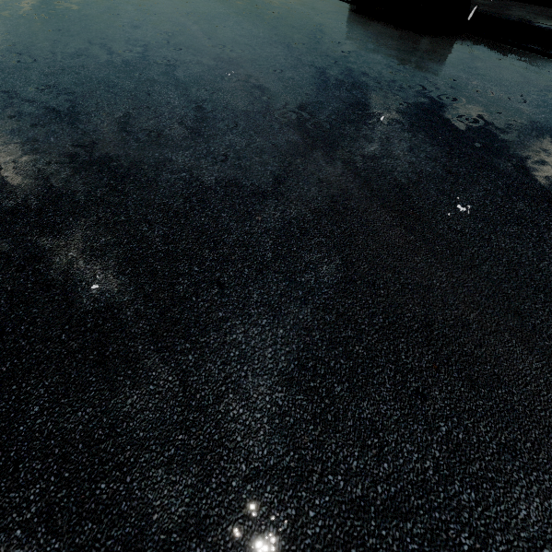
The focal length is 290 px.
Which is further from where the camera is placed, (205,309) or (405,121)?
(405,121)

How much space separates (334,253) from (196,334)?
0.83 metres

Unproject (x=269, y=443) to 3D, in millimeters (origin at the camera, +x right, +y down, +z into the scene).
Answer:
(-21, 566, 997)

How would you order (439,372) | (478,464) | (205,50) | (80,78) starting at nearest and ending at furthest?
(478,464) → (439,372) → (80,78) → (205,50)

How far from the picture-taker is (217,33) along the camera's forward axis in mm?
4814

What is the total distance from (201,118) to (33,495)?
272cm

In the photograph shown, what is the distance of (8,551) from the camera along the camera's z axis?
2.64ft

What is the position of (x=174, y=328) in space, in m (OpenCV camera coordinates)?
(-0.43, 0.22, 1.26)

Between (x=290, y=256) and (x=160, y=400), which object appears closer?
(x=160, y=400)

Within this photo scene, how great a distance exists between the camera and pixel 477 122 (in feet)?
9.49

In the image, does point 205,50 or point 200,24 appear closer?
point 205,50

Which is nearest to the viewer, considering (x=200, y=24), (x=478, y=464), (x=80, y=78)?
(x=478, y=464)

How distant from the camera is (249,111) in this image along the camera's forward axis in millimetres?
2798

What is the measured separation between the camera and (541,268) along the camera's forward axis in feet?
5.24

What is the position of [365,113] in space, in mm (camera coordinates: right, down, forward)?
(885, -1602, 2900)

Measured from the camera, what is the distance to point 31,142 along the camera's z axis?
224 centimetres

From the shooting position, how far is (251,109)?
2.84 m

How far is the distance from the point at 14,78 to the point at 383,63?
4469 mm

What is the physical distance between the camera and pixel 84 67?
3.41 m

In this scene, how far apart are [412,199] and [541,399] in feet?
4.28

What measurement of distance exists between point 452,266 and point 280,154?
57.7 inches

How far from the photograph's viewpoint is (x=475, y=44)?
5.18 m

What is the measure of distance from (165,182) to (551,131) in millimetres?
3598
